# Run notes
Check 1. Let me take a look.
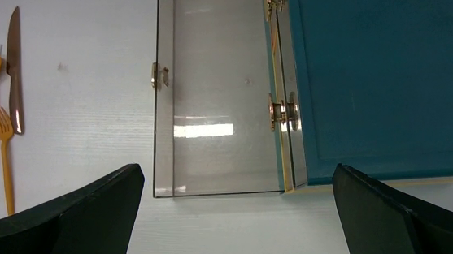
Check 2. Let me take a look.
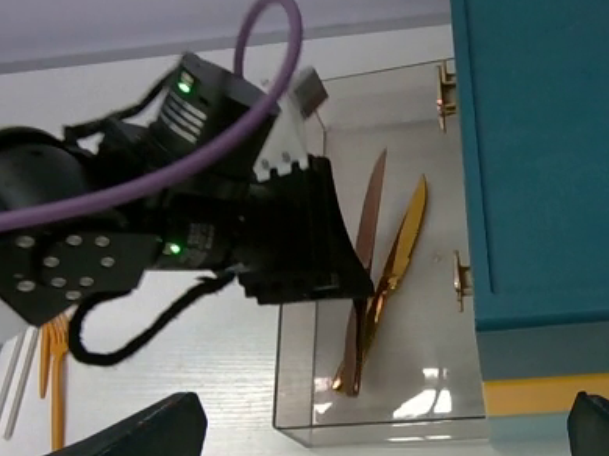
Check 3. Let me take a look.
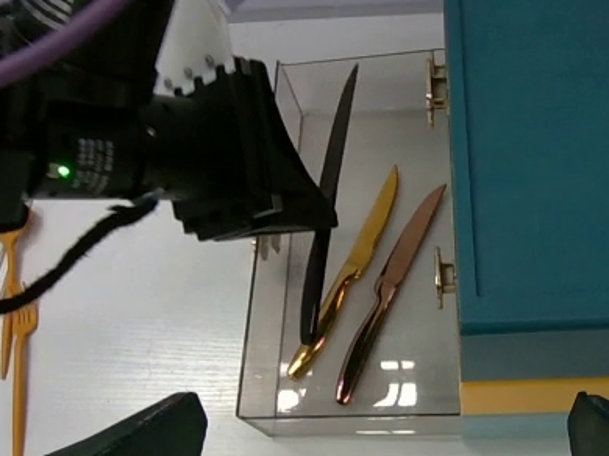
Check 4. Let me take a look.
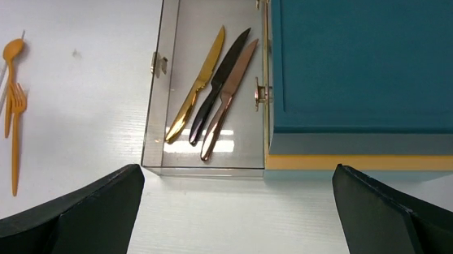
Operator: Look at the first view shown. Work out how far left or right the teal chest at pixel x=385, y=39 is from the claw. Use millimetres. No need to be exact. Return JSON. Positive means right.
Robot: {"right_mm": 103}
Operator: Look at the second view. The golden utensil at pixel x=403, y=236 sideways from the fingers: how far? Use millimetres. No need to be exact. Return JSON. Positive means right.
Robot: {"right_mm": 17}
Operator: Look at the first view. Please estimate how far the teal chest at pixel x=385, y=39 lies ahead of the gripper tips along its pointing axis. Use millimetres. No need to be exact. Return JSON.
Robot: {"value_mm": 108}
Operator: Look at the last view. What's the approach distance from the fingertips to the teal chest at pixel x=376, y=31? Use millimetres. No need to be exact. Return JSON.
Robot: {"value_mm": 148}
